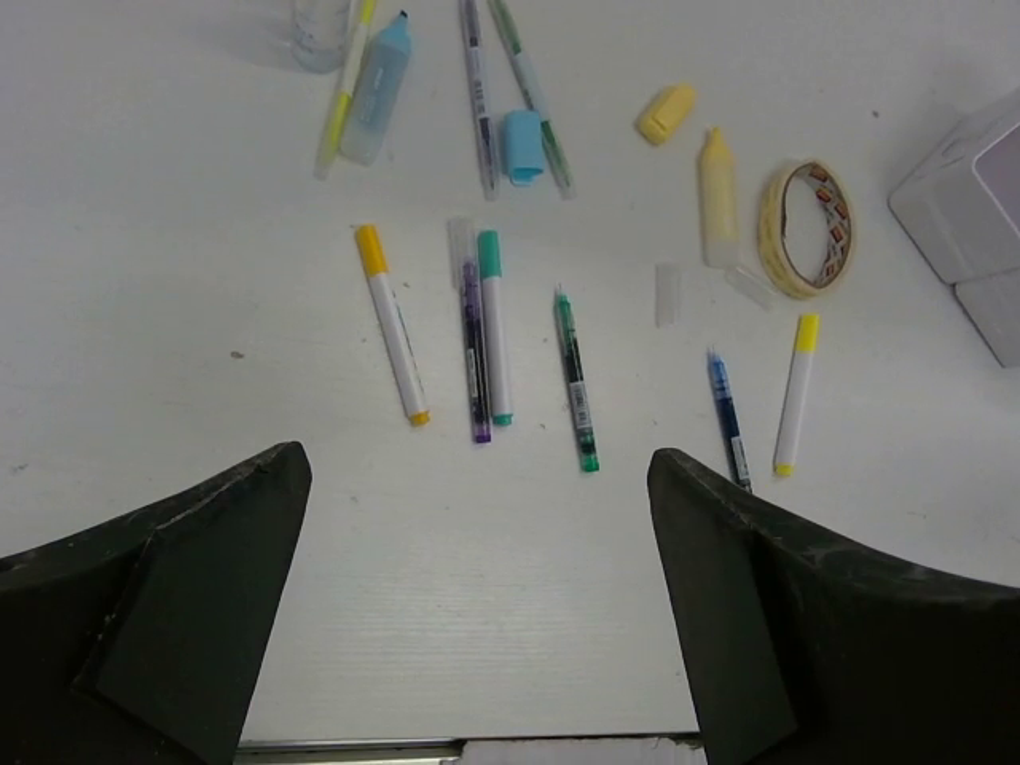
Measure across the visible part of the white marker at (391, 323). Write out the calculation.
Actual size ≈ 12.2 cm
Edges: (364, 227), (421, 425)
Apparent size = √((421 − 364)² + (425 − 227)²) = 206 px
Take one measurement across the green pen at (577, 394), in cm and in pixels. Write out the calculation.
Actual size ≈ 12.1 cm
Edges: (559, 287), (591, 471)
Apparent size = √((591 − 559)² + (471 − 287)²) = 187 px
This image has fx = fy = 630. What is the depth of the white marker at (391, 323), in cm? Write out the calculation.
Depth = focal length × actual size ÷ apparent size = 630 × 12.2 ÷ 206 = 37.3 cm
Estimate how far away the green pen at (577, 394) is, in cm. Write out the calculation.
Depth = focal length × actual size ÷ apparent size = 630 × 12.1 ÷ 187 = 40.8 cm
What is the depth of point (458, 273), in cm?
39.3
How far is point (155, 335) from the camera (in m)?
0.340
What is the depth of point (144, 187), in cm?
34.5
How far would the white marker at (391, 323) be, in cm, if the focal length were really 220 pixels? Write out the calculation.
Depth = focal length × actual size ÷ apparent size = 220 × 12.2 ÷ 206 = 13.0 cm
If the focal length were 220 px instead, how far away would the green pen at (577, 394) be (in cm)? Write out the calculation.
Depth = focal length × actual size ÷ apparent size = 220 × 12.1 ÷ 187 = 14.2 cm
